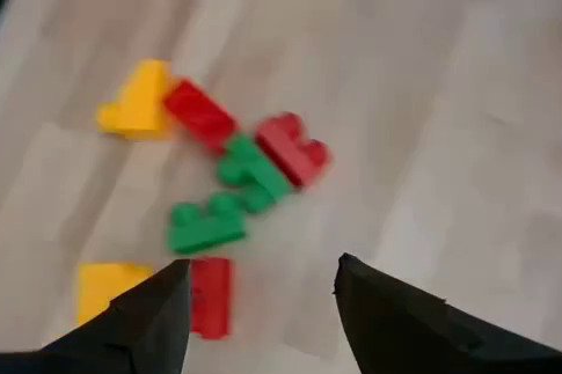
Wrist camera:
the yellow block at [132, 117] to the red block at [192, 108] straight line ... 53 millimeters
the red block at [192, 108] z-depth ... 306 millimeters
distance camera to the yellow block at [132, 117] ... 315 millimeters
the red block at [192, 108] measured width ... 30 millimeters
